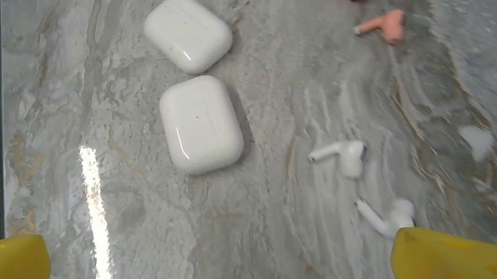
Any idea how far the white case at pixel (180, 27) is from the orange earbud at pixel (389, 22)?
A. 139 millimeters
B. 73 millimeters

A.

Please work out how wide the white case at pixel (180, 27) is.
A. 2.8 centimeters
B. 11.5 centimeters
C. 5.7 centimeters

C.

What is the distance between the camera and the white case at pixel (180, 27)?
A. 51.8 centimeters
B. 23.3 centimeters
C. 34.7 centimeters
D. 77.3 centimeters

B.

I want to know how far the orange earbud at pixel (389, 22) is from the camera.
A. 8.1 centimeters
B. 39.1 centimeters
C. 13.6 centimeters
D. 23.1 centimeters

D.

